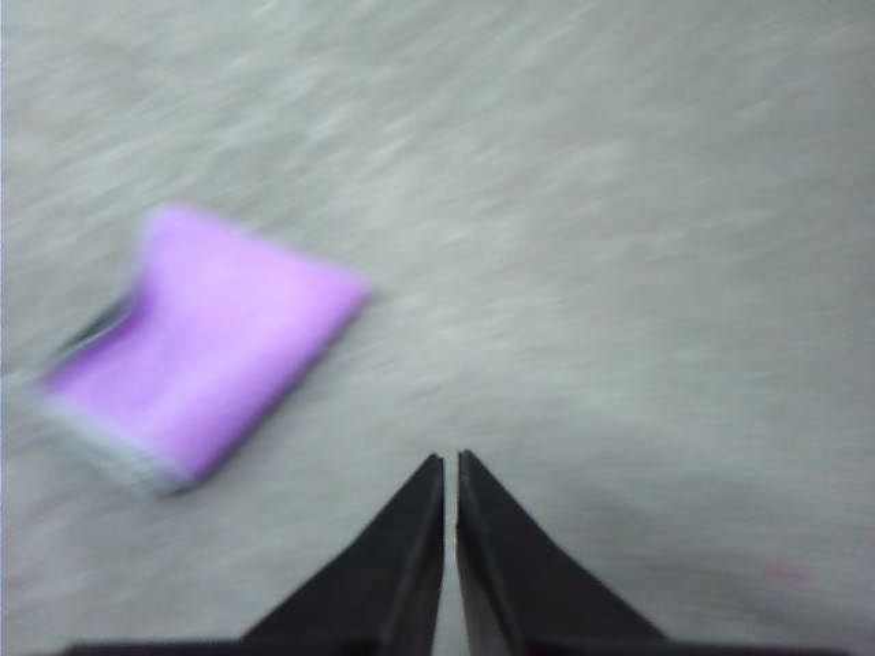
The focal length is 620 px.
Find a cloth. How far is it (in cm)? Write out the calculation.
Location: (205, 349)
Opposite edges: (89, 452), (272, 240)
Span in pixels = √((272 − 89)² + (452 − 240)²) = 280 px
Real span ≈ 13.4 cm
Distance from the camera = focal length × real span / span in pixels = 620 × 13.4 / 280 = 29.7 cm
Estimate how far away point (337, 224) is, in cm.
36.3
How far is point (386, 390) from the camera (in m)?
0.29
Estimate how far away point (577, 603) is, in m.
0.07
